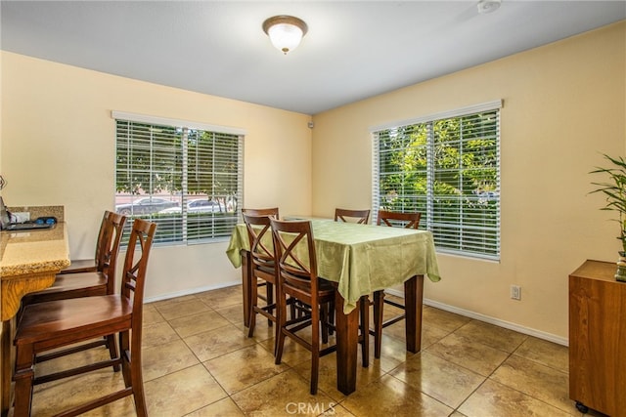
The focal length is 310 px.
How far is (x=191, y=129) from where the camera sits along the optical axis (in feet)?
12.6

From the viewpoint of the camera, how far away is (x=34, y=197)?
291 cm

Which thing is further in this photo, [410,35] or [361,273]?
[410,35]

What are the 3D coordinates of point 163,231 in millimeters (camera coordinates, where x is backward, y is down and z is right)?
(-3699, 276, -1753)

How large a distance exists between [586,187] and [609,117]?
0.52 meters

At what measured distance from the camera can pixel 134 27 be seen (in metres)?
2.36

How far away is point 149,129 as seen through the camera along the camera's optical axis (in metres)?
3.54

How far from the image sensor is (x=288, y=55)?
2803mm

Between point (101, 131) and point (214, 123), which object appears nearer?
point (101, 131)

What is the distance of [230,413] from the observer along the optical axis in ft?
5.78

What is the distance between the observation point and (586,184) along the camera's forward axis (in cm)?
241

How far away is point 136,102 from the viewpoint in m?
3.42

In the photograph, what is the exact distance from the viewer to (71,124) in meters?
3.08

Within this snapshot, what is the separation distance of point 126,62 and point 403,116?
2.91 metres

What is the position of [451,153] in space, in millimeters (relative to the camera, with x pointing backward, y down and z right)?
(-3260, -567, 1434)

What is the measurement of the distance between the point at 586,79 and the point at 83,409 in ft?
12.5

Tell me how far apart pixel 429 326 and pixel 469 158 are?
5.49ft

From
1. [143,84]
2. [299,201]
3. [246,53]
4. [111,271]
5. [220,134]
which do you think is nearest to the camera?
[111,271]

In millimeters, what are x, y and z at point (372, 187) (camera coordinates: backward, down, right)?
(-4047, -277, 761)

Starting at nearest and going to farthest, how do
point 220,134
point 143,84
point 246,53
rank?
point 246,53
point 143,84
point 220,134

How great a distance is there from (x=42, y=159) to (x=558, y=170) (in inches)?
179

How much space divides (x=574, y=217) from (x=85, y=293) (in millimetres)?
3586

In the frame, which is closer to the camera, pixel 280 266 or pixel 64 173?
pixel 280 266
